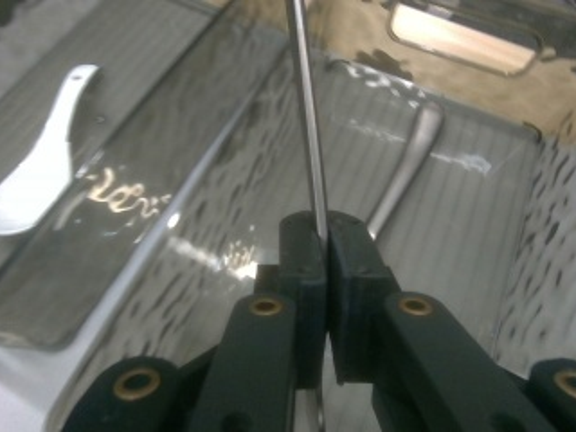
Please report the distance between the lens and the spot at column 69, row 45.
Around 0.283 m
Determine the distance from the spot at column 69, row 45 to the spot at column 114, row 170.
Around 0.175 m
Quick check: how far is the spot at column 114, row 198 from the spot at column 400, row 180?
Around 0.162 m
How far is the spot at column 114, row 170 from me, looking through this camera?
Around 0.170 m
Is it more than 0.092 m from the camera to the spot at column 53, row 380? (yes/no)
Yes
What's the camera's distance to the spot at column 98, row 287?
Around 0.201 m
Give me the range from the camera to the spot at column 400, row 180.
Around 0.241 m
